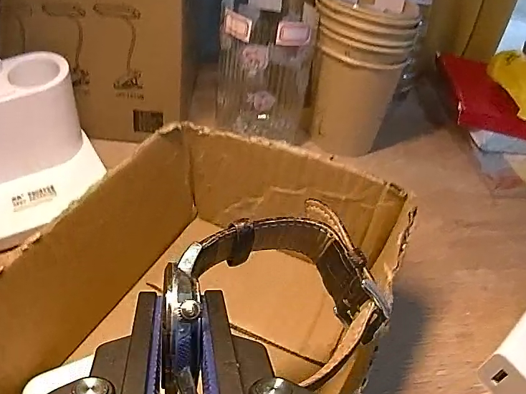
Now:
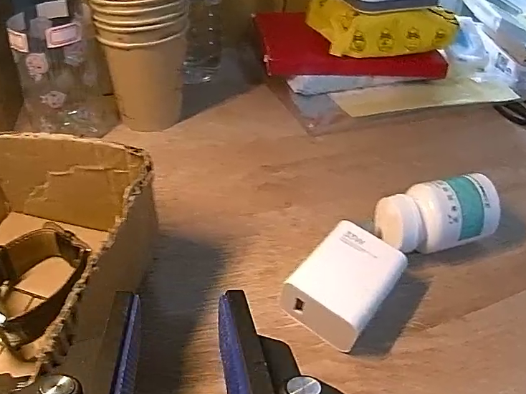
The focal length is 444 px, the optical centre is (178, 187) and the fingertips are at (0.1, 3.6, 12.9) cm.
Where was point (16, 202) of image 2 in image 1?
[208, 209]
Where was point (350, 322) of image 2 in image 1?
out of view
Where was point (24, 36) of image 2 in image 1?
[248, 23]
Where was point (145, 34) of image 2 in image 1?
[372, 55]
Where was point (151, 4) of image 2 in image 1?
[385, 26]
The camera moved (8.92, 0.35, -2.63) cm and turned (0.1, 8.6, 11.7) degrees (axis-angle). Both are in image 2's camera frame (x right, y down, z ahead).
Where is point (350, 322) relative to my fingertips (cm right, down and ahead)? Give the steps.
Match in image 1: out of view, so can't triangulate
Depth: about 19.0 cm
Right of the camera: about 8.0 cm
Down from the camera: about 6.3 cm
From the fingertips = (right, down, depth) - fingertips = (8.0, 6.3, 19.0) - (0.1, 3.6, 12.9) = (7.9, 2.7, 6.1) cm
Between the fingers? no
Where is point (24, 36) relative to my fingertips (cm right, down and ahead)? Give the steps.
Match in image 1: (248, 23)
Lens distortion: too large to triangulate
Depth: about 27.9 cm
Right of the camera: about -10.6 cm
Down from the camera: about -10.4 cm
From the fingertips = (right, down, depth) - fingertips = (-10.6, -10.4, 27.9) - (0.1, 3.6, 12.9) = (-10.7, -14.0, 15.0) cm
Between the fingers? no
